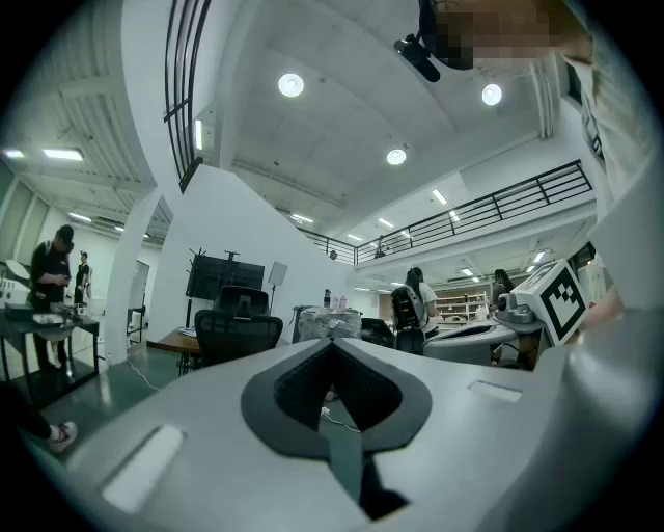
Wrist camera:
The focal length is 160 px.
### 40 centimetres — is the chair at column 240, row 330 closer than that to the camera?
no

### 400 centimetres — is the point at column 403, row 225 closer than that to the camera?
no

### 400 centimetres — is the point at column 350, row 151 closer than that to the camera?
no

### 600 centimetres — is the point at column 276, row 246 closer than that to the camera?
yes

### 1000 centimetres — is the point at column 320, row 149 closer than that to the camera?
yes

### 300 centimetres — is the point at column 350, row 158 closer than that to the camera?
no

